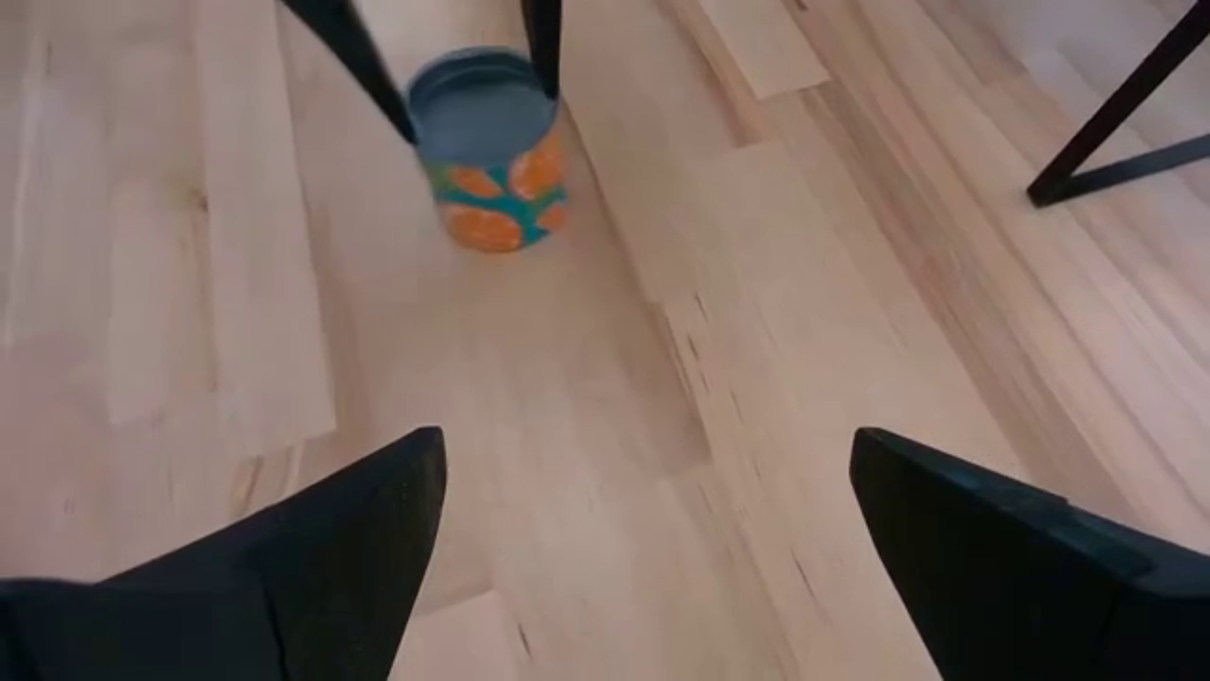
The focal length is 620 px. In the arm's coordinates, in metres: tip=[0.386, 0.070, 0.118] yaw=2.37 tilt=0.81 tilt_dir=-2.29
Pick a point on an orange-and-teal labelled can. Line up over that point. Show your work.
Orange-and-teal labelled can: pixel (484, 112)
Spot straight below the gripper: (652, 550)
Error right in the picture ~ -0.064 m
Error up in the picture ~ 0.163 m
Picture right, in the arm's axes = (cos(yaw), sin(yaw)) = (cos(2.37), sin(2.37)) = (-0.717, 0.697)
Picture up, in the arm's axes = (-sin(yaw), cos(yaw)) = (-0.697, -0.717)
Move = error right * picture right + error up * picture up = -0.064 * (-0.717, 0.697) + 0.163 * (-0.697, -0.717) = (-0.068, -0.161) m
New position = tip + move = (0.386, 0.070) + (-0.068, -0.161) = (0.318, -0.091) m
Distance to move = sqrt((-0.068)**2 + (-0.161)**2) = 0.175 m
Lined up to begin with (within 0.02 m)? 0.175 >= 0.02, so no
